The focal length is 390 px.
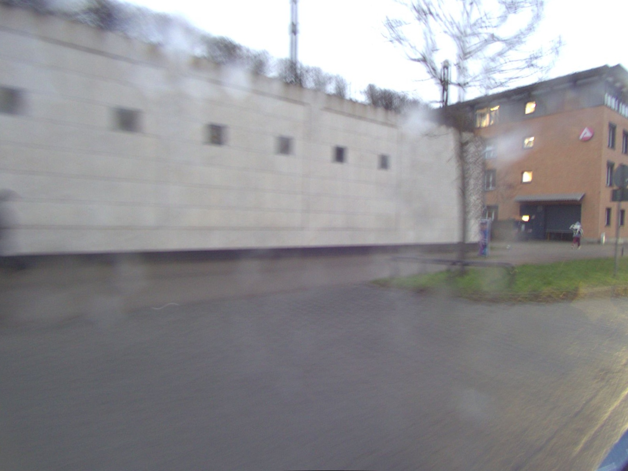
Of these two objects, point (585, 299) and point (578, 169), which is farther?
point (578, 169)

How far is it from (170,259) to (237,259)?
1.85 m

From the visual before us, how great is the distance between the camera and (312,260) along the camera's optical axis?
39.8 ft

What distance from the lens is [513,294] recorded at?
7374 mm

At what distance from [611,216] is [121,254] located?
1496 inches

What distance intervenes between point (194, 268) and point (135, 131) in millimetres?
3989

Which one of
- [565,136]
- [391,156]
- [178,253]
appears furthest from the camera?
[565,136]

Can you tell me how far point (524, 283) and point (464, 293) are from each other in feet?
5.17

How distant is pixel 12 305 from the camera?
5.58 meters

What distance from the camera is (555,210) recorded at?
34.1m

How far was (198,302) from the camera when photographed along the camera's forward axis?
11.5 m

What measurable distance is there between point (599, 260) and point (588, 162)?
2328 cm

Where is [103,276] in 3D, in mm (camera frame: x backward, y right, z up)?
(-8089, -4263, -796)

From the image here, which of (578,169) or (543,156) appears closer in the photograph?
(578,169)

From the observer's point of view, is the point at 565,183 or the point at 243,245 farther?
the point at 565,183

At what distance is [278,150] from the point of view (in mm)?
12972

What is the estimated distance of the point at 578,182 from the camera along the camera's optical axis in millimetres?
32135

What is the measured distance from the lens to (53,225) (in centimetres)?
953

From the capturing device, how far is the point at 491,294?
736 cm

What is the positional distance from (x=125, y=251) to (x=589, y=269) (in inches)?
501

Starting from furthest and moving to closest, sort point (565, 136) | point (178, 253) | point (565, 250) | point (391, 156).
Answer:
point (565, 136) > point (565, 250) > point (391, 156) > point (178, 253)

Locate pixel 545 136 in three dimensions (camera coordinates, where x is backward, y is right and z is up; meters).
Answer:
(-34.25, 20.93, 8.57)

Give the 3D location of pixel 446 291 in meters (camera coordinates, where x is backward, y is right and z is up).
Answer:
(-7.32, 2.52, -1.03)
